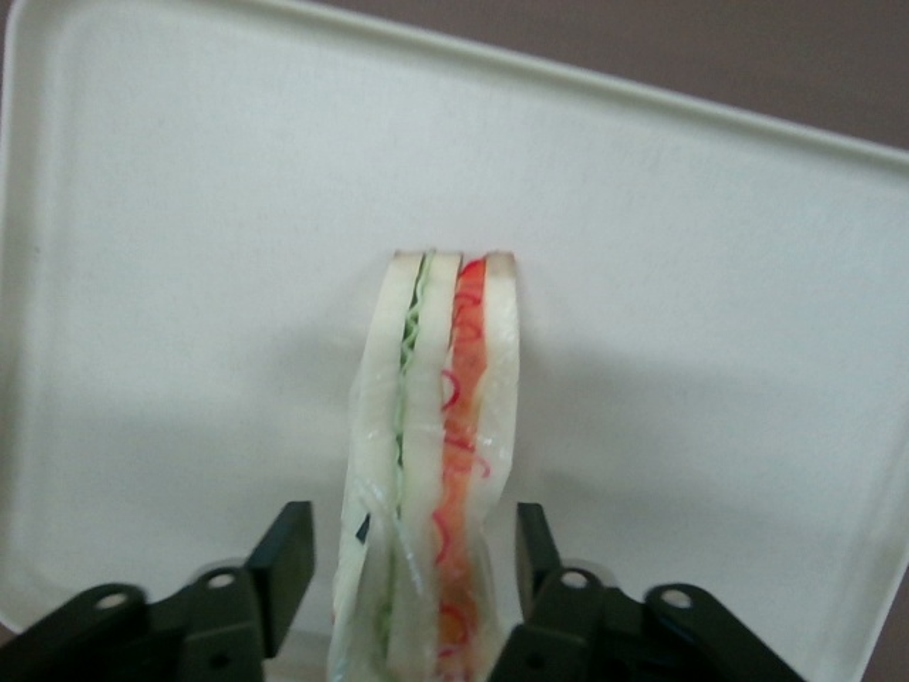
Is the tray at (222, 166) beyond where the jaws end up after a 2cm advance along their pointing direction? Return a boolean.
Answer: true
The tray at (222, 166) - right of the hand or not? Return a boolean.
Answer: false
